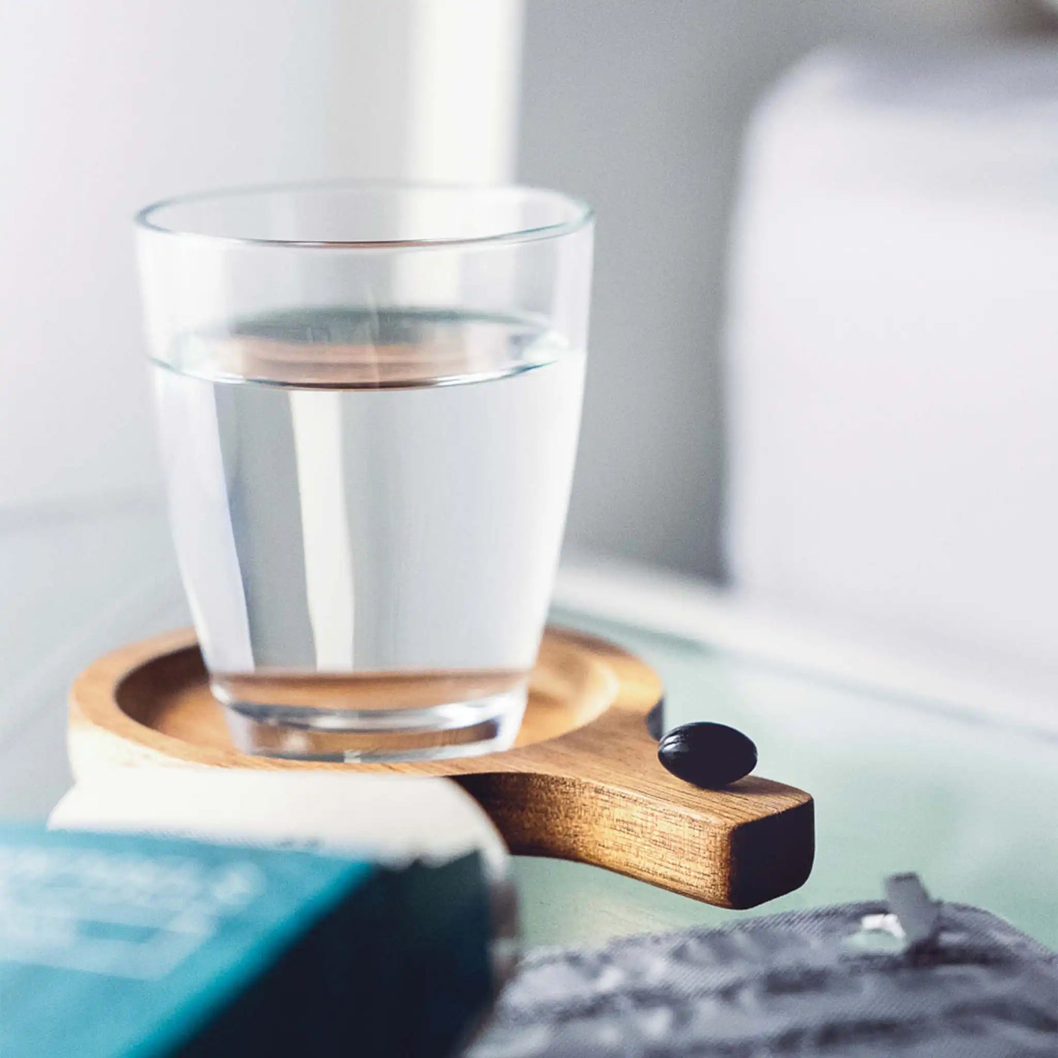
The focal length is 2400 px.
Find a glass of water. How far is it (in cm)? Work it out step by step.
Location: (369, 450)
Edge pixels: (365, 188), (373, 760)
Size in the image = sqrt((373 - 365)^2 + (760 - 188)^2) = 572 px
True size: about 10.3 cm
Depth = focal length * true size / size in the image = 2400 * 10.3 / 572 = 43.2 cm
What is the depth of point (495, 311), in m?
0.43
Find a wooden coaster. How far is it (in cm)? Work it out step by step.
Location: (518, 787)
Edge pixels: (74, 686), (809, 824)
Size in the image = sqrt((809 - 74)^2 + (824 - 686)^2) = 748 px
True size: about 13.0 cm
Depth = focal length * true size / size in the image = 2400 * 13.0 / 748 = 41.7 cm
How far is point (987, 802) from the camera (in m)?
0.45
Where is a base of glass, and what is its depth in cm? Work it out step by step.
Location: (378, 729)
Edge pixels: (232, 733), (520, 724)
Size in the image = sqrt((520 - 232)^2 + (733 - 724)^2) = 288 px
True size: about 5.3 cm
Depth = focal length * true size / size in the image = 2400 * 5.3 / 288 = 44.2 cm
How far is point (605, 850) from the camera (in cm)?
41.0
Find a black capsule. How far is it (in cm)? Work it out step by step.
Location: (707, 753)
Edge pixels: (658, 749), (755, 759)
Size in the image = sqrt((755 - 658)^2 + (759 - 749)^2) = 98 px
True size: about 1.7 cm
Depth = focal length * true size / size in the image = 2400 * 1.7 / 98 = 41.6 cm
